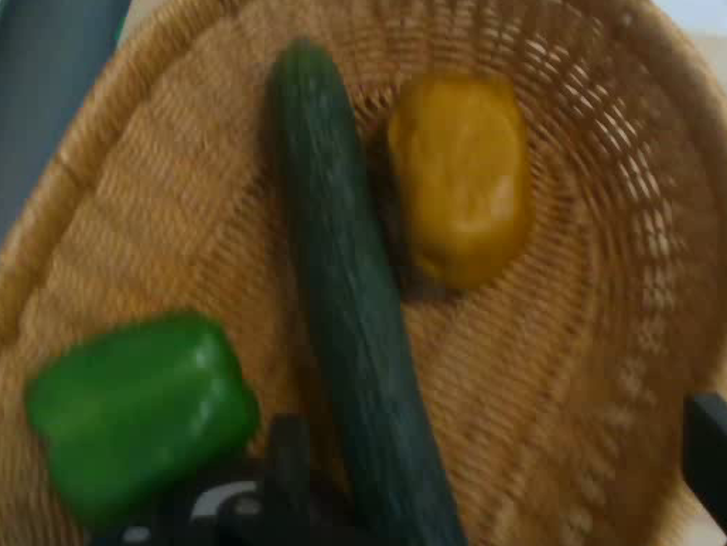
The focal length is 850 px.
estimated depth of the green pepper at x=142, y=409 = 30.4 cm
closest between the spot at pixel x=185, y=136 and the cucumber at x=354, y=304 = the cucumber at x=354, y=304
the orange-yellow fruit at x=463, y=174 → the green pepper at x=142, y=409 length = 14.8 cm
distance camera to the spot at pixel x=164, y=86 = 35.9 cm
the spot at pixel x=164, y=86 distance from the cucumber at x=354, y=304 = 12.5 cm
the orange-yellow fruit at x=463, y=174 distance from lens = 32.9 cm
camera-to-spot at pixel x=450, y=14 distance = 37.8 cm
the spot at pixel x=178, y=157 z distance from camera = 37.8 cm
